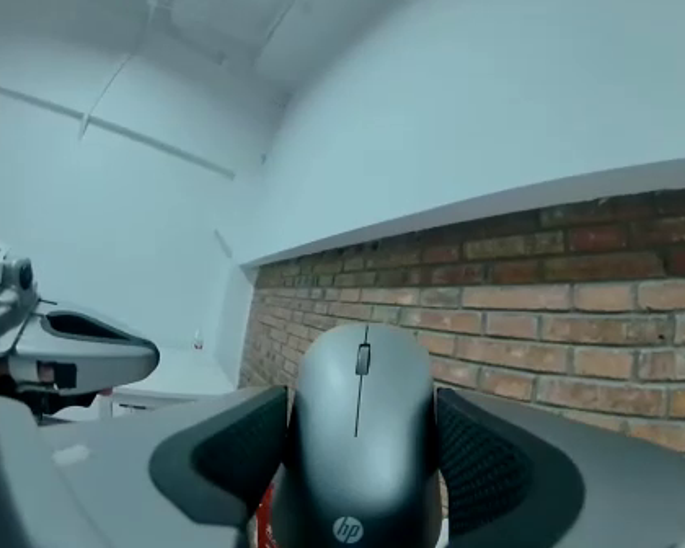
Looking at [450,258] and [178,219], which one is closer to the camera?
[450,258]

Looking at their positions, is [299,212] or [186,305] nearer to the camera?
[299,212]

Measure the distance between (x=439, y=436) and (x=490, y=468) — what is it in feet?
0.10

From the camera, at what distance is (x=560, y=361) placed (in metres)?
0.34

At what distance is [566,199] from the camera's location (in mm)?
334

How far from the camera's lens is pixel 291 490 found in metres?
0.07

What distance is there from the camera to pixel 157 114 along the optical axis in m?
1.44

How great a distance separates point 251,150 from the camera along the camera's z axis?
74.08 inches

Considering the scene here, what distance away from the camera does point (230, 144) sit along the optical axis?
1.78 meters

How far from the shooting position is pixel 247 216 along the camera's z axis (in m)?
1.86

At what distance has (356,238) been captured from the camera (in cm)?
77.4

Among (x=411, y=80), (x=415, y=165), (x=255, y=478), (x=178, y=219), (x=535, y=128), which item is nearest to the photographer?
(x=255, y=478)

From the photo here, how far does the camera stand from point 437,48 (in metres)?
0.58

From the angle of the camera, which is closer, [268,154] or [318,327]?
[318,327]

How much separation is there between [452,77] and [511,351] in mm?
693

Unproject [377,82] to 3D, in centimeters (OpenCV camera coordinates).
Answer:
(12.4, -75.4, 81.7)

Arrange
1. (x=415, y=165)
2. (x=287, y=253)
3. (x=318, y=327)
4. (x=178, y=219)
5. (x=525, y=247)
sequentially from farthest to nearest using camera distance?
1. (x=178, y=219)
2. (x=287, y=253)
3. (x=318, y=327)
4. (x=415, y=165)
5. (x=525, y=247)

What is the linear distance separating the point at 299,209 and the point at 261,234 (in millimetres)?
484

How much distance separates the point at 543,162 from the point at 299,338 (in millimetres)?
1048

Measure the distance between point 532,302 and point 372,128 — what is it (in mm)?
710

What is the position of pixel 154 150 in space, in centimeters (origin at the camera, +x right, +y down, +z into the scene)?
(-137.1, -87.5, 145.5)

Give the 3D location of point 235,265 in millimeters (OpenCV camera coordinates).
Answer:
(-782, -65, 1747)

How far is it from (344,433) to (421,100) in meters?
0.78
